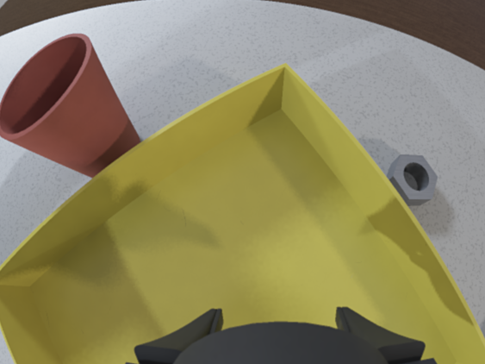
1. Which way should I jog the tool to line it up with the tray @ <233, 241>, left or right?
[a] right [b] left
b
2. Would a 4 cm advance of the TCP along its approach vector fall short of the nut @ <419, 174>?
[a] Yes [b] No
a
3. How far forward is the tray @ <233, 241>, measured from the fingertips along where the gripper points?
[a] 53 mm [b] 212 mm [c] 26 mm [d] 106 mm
a
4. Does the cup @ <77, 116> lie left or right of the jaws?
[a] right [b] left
b
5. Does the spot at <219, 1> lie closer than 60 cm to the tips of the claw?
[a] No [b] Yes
b
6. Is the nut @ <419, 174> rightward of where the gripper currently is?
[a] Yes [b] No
a
